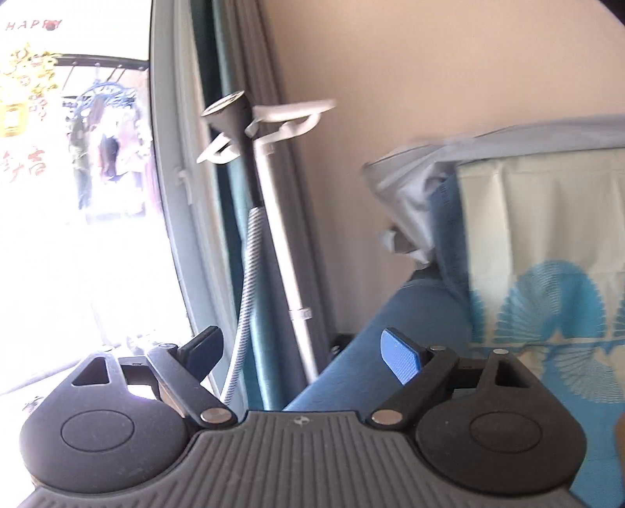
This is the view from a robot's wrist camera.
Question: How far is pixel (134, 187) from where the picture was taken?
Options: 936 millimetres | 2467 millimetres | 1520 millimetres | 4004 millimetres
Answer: 936 millimetres

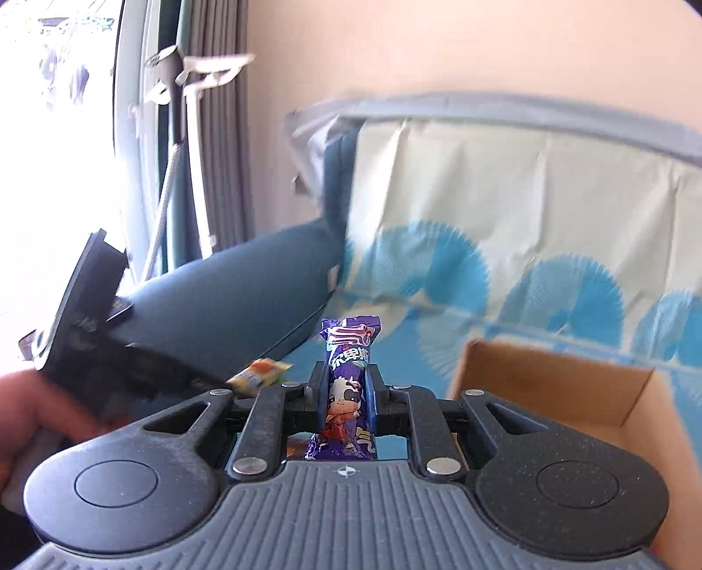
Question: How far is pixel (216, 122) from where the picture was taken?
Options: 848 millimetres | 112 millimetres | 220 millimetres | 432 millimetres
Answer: 848 millimetres

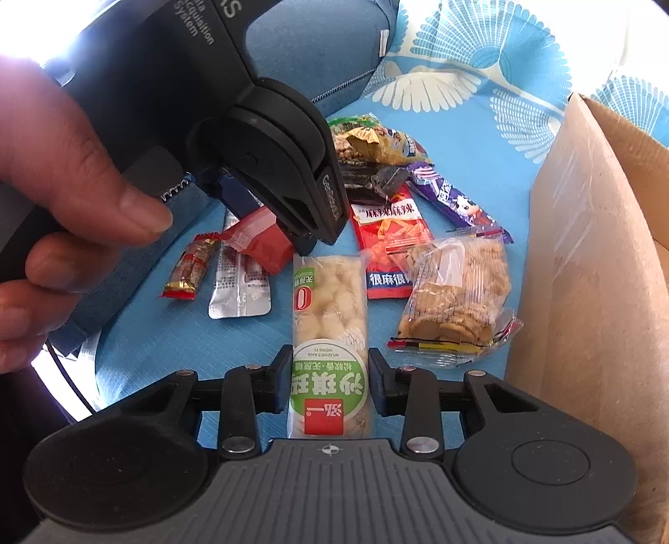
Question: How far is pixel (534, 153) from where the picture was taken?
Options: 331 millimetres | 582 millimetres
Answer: 331 millimetres

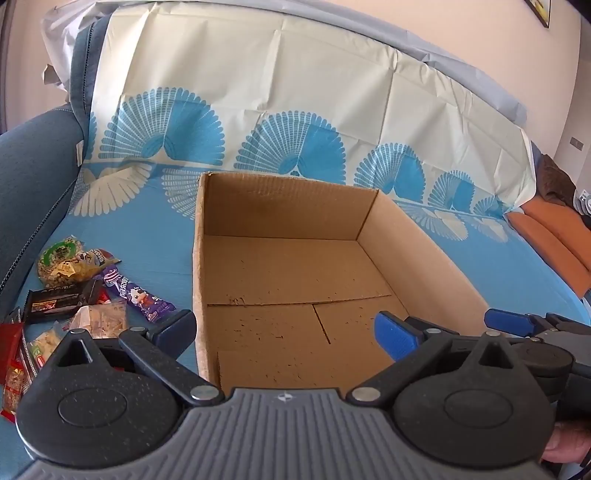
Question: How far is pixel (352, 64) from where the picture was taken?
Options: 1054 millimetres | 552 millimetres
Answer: 552 millimetres

